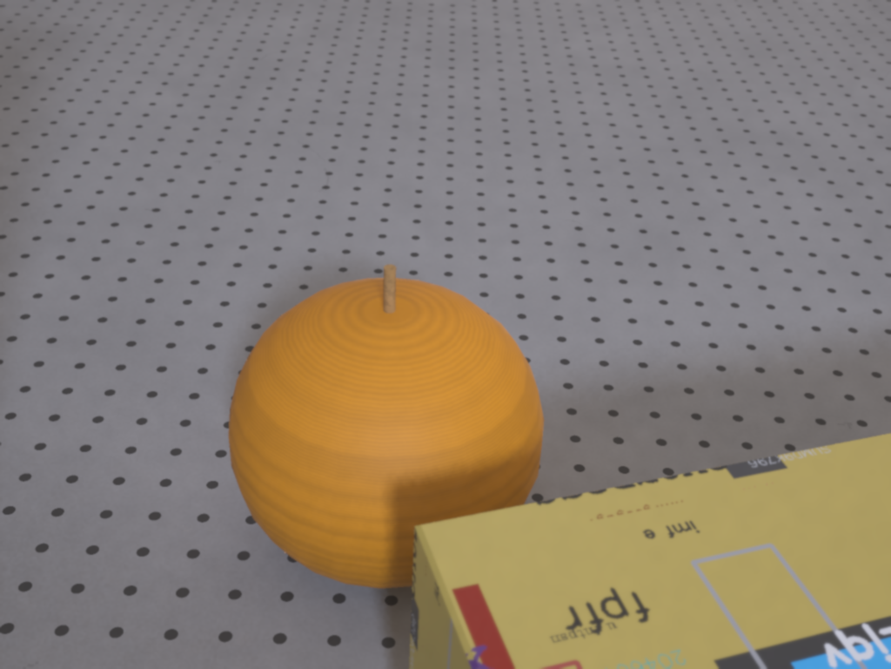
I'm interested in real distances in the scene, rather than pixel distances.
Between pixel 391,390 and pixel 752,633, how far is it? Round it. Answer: Around 8 cm, point to point.
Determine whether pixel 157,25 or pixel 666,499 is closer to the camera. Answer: Should be pixel 666,499.
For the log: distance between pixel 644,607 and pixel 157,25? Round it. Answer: Around 46 cm, point to point.
